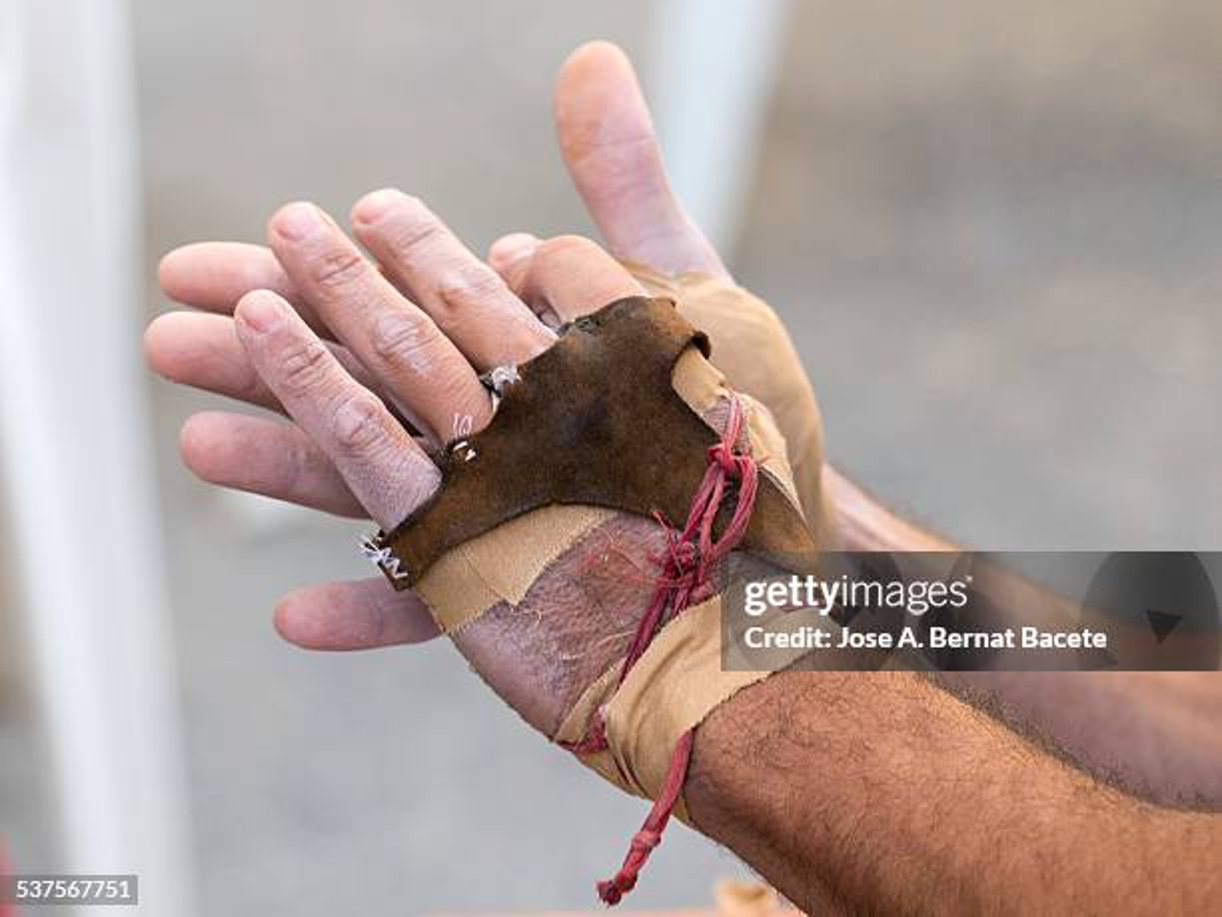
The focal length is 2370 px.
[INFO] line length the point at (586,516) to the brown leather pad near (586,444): 2 centimeters.
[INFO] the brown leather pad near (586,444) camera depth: 61 centimeters.
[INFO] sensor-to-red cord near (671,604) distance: 61 centimeters.
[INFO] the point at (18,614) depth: 83 centimeters.
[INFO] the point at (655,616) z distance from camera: 61 centimeters.
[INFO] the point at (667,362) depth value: 62 centimeters.
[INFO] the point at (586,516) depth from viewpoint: 62 centimeters.
